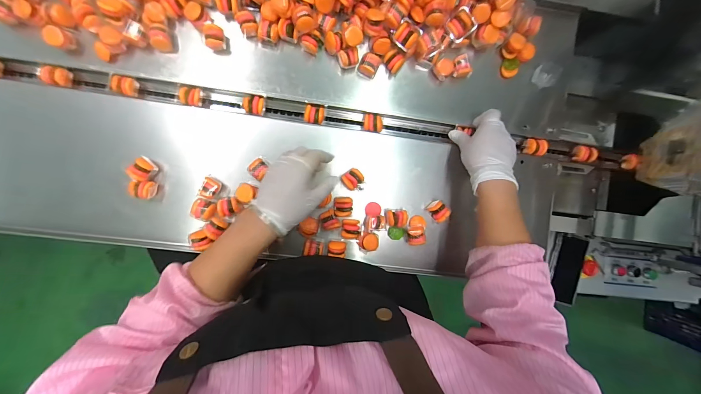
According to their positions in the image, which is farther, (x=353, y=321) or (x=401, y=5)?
(x=401, y=5)

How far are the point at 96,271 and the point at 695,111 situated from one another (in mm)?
1691

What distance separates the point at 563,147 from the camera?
589 millimetres

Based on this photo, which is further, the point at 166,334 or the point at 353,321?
the point at 166,334

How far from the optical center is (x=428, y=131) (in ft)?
1.810

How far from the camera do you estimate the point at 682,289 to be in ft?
2.333

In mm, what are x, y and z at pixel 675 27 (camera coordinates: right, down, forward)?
(579, -302, 530)

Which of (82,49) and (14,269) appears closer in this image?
(82,49)

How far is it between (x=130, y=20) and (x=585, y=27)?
909 millimetres

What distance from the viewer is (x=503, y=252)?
0.388 m

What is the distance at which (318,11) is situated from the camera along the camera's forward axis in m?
0.469

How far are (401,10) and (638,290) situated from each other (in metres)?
0.947

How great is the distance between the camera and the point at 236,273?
0.357 m

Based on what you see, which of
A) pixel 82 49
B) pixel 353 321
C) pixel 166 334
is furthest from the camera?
pixel 82 49

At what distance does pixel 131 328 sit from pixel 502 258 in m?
0.441

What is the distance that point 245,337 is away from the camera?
0.251m

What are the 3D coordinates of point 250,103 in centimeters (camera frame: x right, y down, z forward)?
(-16.4, -15.5, 49.2)

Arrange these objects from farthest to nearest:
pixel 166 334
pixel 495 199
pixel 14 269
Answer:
pixel 14 269, pixel 495 199, pixel 166 334

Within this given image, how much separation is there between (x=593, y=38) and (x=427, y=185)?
55.4cm

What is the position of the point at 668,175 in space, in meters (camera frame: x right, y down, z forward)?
(0.500, -0.035, 0.468)

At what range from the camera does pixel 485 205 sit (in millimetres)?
434

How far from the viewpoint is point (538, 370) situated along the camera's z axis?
0.917 ft

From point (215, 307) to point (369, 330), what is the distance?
189 mm
